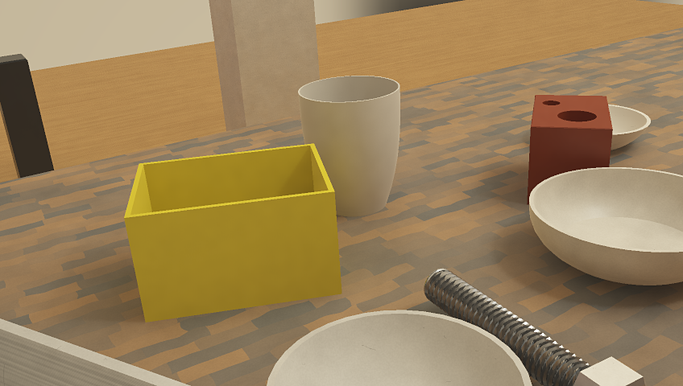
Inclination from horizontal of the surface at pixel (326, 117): 89°
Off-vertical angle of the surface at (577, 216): 52°
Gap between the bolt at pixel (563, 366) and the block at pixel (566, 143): 14.4 cm
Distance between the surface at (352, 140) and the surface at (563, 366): 22.0 cm
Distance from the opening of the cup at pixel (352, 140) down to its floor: 8.2 cm
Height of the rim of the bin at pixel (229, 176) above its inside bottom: 6.2 cm
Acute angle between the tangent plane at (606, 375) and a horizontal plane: 0°
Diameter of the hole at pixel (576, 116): 2.6 cm
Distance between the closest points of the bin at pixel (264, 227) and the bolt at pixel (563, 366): 5.2 cm
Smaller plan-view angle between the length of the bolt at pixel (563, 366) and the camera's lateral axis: 61°
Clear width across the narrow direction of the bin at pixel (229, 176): 7.8 cm
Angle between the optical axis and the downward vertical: 67°
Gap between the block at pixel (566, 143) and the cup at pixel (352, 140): 9.0 cm
